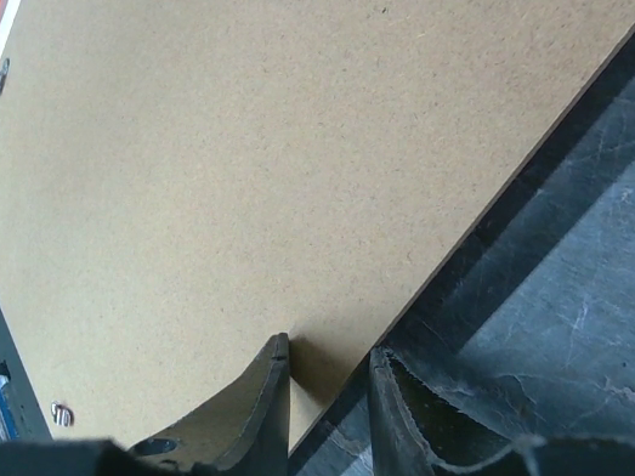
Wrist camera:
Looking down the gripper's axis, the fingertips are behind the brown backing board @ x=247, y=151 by 2.5 in.
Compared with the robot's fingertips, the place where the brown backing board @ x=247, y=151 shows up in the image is higher.
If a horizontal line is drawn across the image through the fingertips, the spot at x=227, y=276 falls above it.
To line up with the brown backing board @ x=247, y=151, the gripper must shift left.
